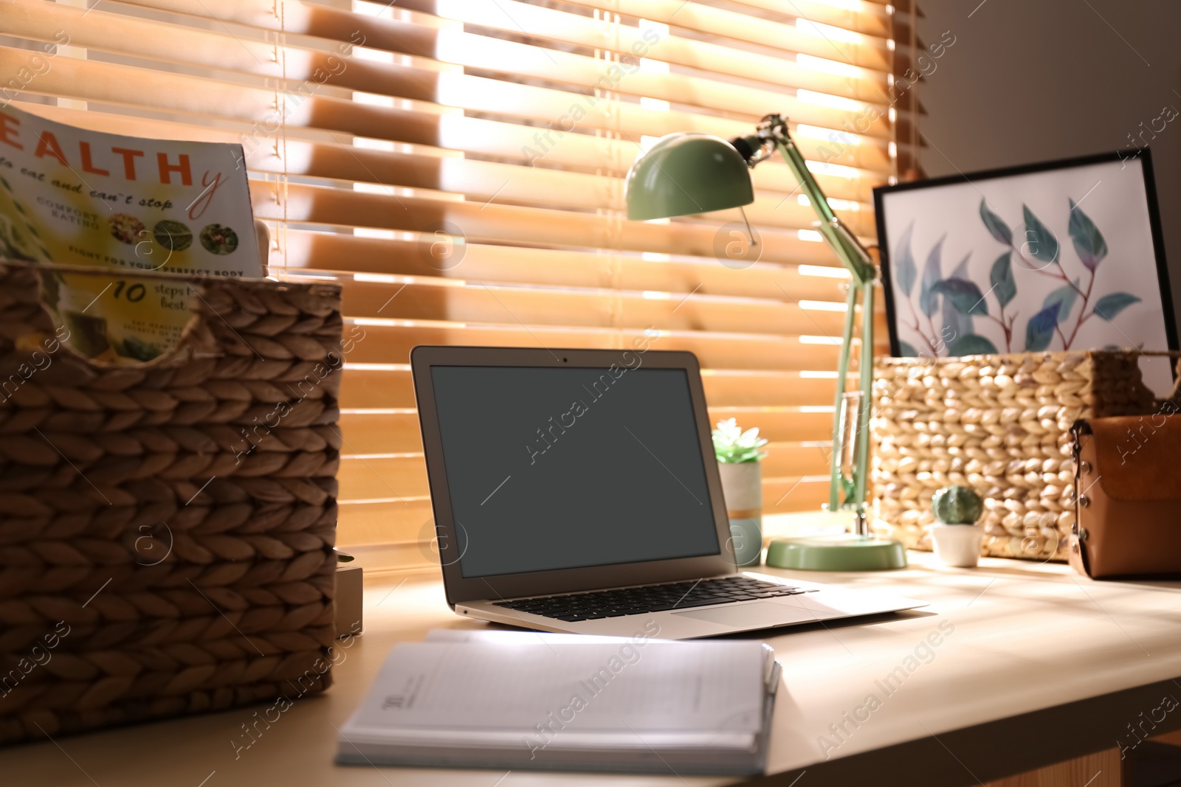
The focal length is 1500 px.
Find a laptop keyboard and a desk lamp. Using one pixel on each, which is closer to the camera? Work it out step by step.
Laptop keyboard: at (649, 598), depth ≈ 121.5 cm
Desk lamp: at (723, 189), depth ≈ 140.8 cm
Comparison: 121.5 < 140.8
Closer: laptop keyboard
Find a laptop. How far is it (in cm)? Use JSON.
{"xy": [594, 497], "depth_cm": 130.5}
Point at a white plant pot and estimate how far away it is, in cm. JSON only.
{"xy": [744, 509], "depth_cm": 145.2}
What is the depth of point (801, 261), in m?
1.739
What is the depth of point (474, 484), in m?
1.252
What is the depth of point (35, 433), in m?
0.896
